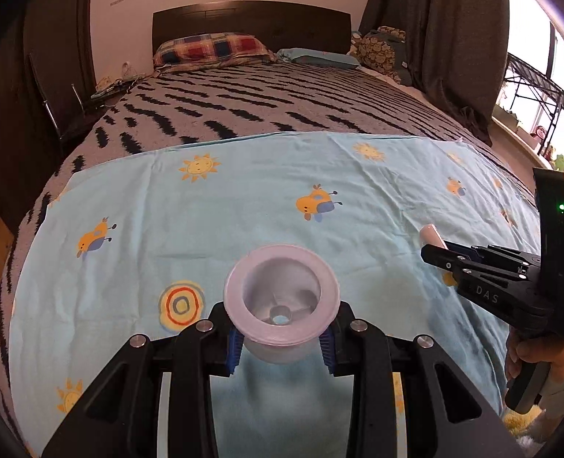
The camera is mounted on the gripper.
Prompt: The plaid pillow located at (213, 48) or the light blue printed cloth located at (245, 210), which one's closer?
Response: light blue printed cloth

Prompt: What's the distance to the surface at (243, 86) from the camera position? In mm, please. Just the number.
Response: 657

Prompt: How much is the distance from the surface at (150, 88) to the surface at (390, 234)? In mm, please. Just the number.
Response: 1076

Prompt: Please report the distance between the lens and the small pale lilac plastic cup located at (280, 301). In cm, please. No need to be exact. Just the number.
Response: 11

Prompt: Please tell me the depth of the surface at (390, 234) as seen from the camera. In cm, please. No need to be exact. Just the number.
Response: 24

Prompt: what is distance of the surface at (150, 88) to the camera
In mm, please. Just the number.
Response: 736

